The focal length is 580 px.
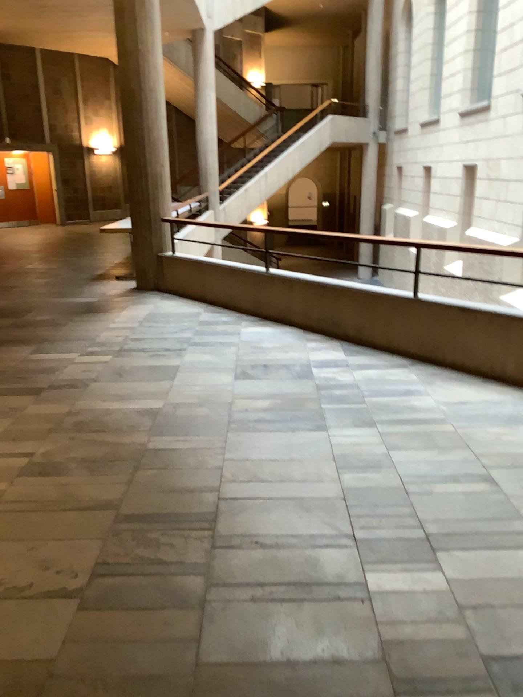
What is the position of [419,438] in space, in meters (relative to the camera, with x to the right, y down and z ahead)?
(0.91, 0.53, 3.34)

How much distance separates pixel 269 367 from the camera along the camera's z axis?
179 inches

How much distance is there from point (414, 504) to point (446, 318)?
211 centimetres

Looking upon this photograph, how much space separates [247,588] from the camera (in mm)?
2160

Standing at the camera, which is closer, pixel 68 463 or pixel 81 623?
pixel 81 623

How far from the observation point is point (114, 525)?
2.54 meters

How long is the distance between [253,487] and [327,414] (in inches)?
39.6

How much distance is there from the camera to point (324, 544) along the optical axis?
2.40 metres

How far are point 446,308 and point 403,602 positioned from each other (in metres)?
2.80

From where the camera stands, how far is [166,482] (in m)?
2.90

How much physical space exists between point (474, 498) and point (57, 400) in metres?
2.77

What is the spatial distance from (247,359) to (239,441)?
1481mm

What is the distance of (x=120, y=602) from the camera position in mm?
2094

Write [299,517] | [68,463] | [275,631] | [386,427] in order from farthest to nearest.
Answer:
[386,427], [68,463], [299,517], [275,631]

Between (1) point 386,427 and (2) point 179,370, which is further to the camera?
(2) point 179,370

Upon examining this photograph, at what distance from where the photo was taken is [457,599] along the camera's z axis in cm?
209

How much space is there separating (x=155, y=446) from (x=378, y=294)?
2.46 metres

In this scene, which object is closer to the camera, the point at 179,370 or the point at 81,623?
the point at 81,623

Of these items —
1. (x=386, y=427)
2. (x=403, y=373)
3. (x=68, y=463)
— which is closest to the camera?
(x=68, y=463)

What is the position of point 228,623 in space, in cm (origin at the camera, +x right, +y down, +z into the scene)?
(-12, 95, 199)

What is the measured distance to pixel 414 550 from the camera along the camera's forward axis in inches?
93.0

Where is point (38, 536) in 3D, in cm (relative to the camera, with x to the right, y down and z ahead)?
(-96, 81, 247)

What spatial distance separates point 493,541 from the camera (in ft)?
7.89
